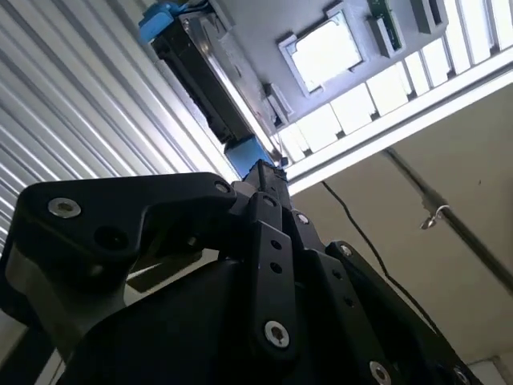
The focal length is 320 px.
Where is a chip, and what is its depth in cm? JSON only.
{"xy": [324, 50], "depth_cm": 27.4}
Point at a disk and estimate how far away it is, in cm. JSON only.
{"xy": [199, 65], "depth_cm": 15.5}
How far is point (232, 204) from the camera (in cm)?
11.1
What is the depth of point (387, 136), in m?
0.34
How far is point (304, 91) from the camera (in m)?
0.29
